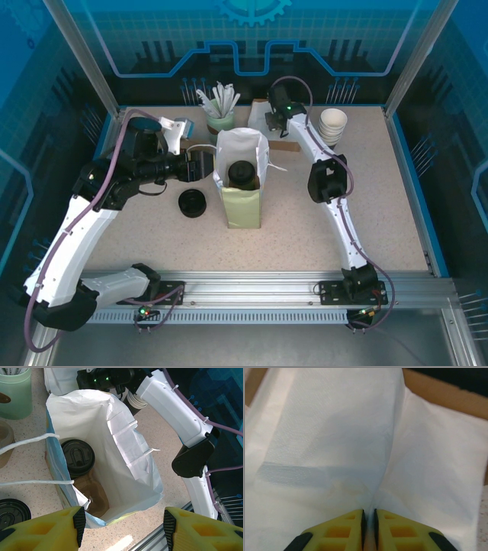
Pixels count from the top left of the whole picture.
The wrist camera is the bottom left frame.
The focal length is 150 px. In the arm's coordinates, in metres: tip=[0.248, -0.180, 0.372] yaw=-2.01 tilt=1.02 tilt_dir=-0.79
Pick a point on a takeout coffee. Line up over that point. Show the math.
Takeout coffee: at (78, 457)
Where the gripper would land: (55, 525)
Gap right in the picture ≈ 0.007 m
Gap up in the picture ≈ 0.139 m
Picture right, in the arm's axes = (cos(yaw), sin(yaw)) = (cos(-2.01), sin(-2.01)) = (-0.425, -0.905)
Picture up, in the arm's axes = (-sin(yaw), cos(yaw)) = (0.905, -0.425)
Move = gap right · picture right + gap up · picture up = 0.007 · (-0.425, -0.905) + 0.139 · (0.905, -0.425) = (0.123, -0.065) m
New position = tip + move = (0.248, -0.180) + (0.123, -0.065) = (0.371, -0.245) m
Distance to move = √(0.123² + (-0.065)²) = 0.139 m
Lined up before moving (within 0.02 m)? 0.139 ≥ 0.02, so no
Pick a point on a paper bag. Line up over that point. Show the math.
Paper bag: at (125, 455)
Where the gripper would land: (55, 525)
Gap right in the picture ≈ 0.080 m
Gap up in the picture ≈ 0.123 m
Picture right, in the arm's axes = (cos(yaw), sin(yaw)) = (cos(-2.01), sin(-2.01)) = (-0.425, -0.905)
Picture up, in the arm's axes = (-sin(yaw), cos(yaw)) = (0.905, -0.425)
Move = gap right · picture right + gap up · picture up = 0.080 · (-0.425, -0.905) + 0.123 · (0.905, -0.425) = (0.077, -0.125) m
New position = tip + move = (0.248, -0.180) + (0.077, -0.125) = (0.325, -0.305) m
Distance to move = √(0.077² + (-0.125)²) = 0.147 m
Lined up before moving (within 0.02 m)? 0.147 ≥ 0.02, so no
